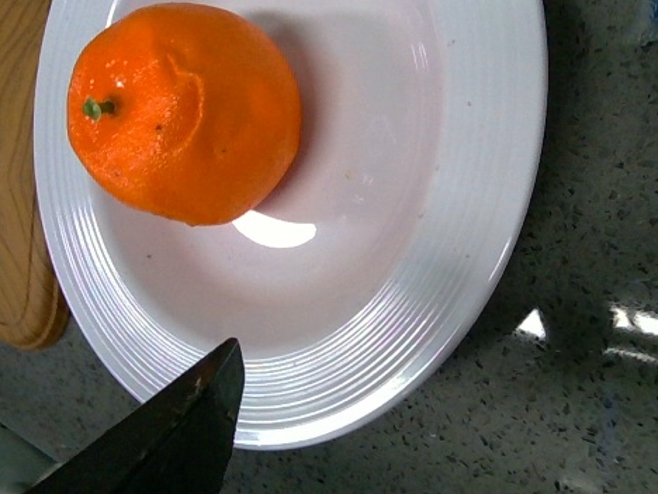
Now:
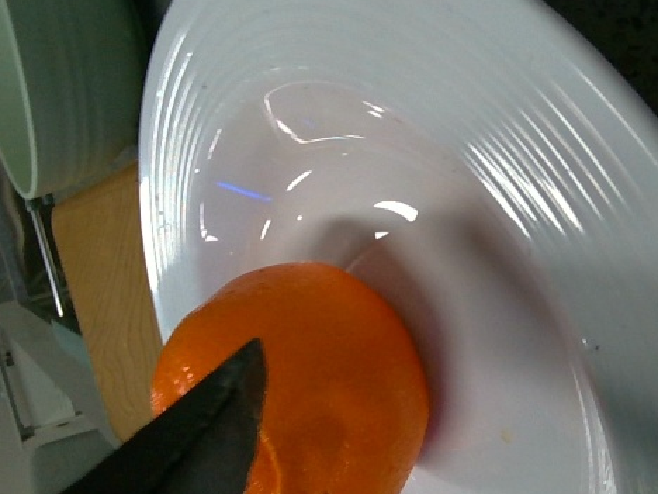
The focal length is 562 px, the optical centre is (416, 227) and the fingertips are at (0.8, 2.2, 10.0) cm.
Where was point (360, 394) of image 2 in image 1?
[267, 99]
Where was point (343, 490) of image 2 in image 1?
[237, 154]
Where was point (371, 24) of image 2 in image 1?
out of view
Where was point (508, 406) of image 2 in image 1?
[359, 149]
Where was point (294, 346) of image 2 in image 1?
[232, 45]
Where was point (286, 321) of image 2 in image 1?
[227, 30]
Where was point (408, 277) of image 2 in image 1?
[312, 55]
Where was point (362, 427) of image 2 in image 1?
[262, 118]
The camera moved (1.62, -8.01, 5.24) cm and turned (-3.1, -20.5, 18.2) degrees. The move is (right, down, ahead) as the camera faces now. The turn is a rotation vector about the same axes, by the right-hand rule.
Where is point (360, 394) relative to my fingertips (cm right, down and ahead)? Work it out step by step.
In image 1: (267, 99)
Lens distortion: small
Without the rotation = (267, 99) rotated by (3.1, 20.5, -18.2) degrees = (432, 93)
Shift in y = 93 - 394 = -301 px
Pixels from centre = 93 - 227 = -134 px
Depth = (focal length * move down - pixels from centre * move ahead) / shift = (562 * (-8.01) - (-134) * 5.24) / (-301) = (-4501.62 - (-702.16)) / (-301) = -3799.46 / (-301) = 12.6 cm
Right of the camera = (x - centre x) * depth / focal length = (360 - 416) * 12.6 / 562 = -1.3 cm
Down from the camera = (y - centre y) * depth / focal length = (394 - 227) * 12.6 / 562 = 3.7 cm
Offset = (right, down, depth) - fingertips = (-1.3, 3.7, 12.6) - (0.8, 2.2, 10.0) = (-2.1, 1.5, 2.6) cm
Would closing now pinch that exact spot? no
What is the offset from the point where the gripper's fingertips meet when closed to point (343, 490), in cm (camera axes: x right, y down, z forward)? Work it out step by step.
In image 1: (237, 154)
Lens distortion: small
Without the rotation = (237, 154) rotated by (3.1, 20.5, -18.2) degrees = (422, 154)
Shift in y = 154 - 490 = -336 px
Pixels from centre = 154 - 227 = -73 px
Depth = (focal length * move down - pixels from centre * move ahead) / shift = (562 * (-8.01) - (-73) * 5.24) / (-336) = (-4501.62 - (-382.52)) / (-336) = -4119.1 / (-336) = 12.3 cm
Right of the camera = (x - centre x) * depth / focal length = (343 - 416) * 12.3 / 562 = -1.6 cm
Down from the camera = (y - centre y) * depth / focal length = (490 - 227) * 12.3 / 562 = 5.8 cm
Offset = (right, down, depth) - fingertips = (-1.6, 5.8, 12.3) - (0.8, 2.2, 10.0) = (-2.4, 3.6, 2.3) cm
Would closing now pinch that exact spot? no
